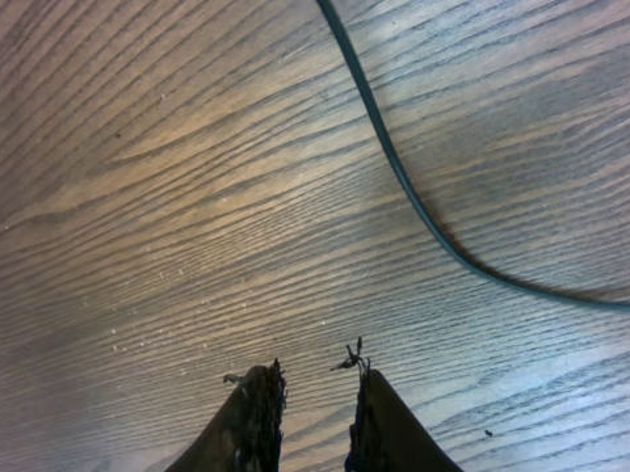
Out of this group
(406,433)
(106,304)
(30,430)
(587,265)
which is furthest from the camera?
(30,430)

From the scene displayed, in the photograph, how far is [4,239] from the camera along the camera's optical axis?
255 millimetres

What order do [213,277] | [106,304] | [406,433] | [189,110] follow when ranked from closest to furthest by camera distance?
[406,433], [189,110], [213,277], [106,304]

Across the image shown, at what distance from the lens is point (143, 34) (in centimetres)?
19.6

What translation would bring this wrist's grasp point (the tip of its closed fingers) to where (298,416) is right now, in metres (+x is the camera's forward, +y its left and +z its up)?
(0.133, 0.011, -0.062)

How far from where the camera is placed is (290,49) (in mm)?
179

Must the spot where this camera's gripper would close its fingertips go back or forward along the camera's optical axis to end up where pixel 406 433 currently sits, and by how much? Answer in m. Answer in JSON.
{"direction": "back", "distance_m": 0.031}

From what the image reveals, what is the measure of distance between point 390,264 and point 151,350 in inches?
5.84

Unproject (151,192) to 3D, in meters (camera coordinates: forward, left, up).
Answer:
(0.217, 0.083, 0.022)

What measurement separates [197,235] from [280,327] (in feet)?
0.205

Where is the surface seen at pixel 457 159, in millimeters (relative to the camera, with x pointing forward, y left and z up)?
(172, -58, 31)

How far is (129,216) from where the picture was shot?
22.5 cm

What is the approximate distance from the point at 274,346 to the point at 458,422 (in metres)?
0.097

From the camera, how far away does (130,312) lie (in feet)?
0.793

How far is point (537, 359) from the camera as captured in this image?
0.184 meters

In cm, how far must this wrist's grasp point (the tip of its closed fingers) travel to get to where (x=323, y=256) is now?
10.8

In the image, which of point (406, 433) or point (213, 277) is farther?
point (213, 277)

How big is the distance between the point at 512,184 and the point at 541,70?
1.71 inches

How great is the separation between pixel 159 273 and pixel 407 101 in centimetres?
15.3

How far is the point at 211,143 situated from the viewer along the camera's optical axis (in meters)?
0.201

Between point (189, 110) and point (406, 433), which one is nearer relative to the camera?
point (406, 433)

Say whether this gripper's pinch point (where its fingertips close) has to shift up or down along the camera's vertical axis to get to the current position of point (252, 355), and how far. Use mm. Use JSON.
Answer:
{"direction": "down", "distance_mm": 29}

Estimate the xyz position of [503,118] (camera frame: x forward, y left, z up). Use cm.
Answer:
(16.3, -7.3, 4.6)

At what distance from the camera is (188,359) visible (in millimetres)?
239

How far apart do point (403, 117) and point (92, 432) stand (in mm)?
273

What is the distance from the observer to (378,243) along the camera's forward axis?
0.191 meters

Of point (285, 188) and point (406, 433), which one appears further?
point (285, 188)
